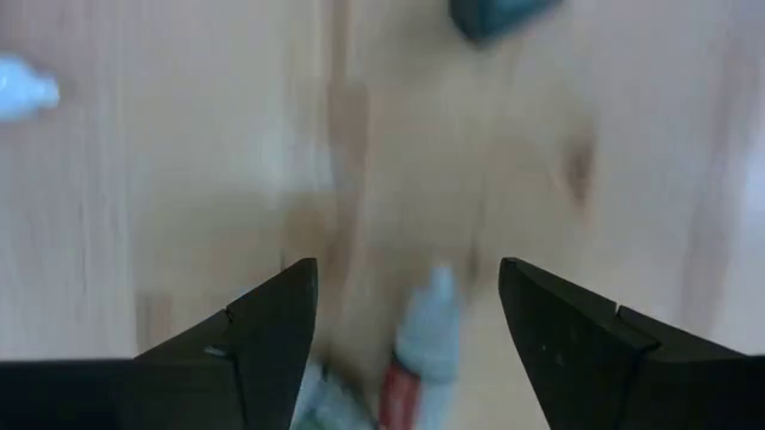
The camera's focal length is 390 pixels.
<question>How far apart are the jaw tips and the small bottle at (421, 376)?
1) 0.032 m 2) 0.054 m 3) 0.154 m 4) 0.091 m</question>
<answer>1</answer>
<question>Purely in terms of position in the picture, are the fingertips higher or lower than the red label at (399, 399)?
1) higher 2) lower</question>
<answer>1</answer>
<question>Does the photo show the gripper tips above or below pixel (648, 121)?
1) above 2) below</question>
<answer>2</answer>
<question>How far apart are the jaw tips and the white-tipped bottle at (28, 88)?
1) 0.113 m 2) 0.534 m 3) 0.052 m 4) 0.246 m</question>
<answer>1</answer>
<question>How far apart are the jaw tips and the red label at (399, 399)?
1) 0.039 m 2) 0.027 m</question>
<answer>1</answer>
